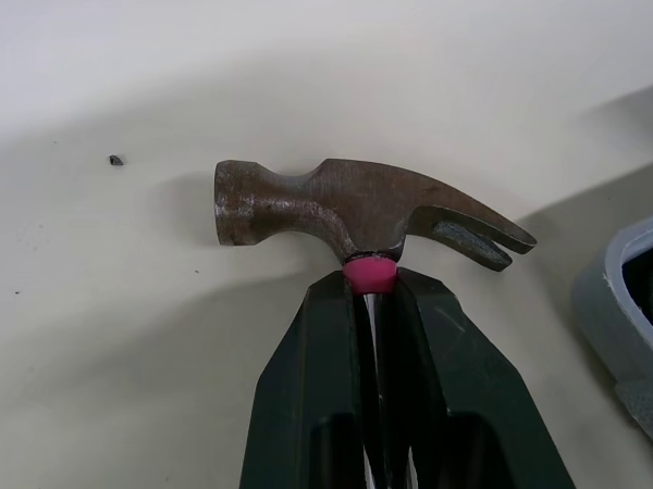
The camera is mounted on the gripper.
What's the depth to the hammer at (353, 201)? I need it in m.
~0.100 m
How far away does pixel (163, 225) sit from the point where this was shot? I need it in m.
~0.118 m
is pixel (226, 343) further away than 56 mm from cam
yes
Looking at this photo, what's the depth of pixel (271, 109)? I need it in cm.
~13.9 cm
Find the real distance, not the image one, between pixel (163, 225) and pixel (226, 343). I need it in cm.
~3.9 cm
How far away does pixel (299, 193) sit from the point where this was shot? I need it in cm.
~9.9 cm
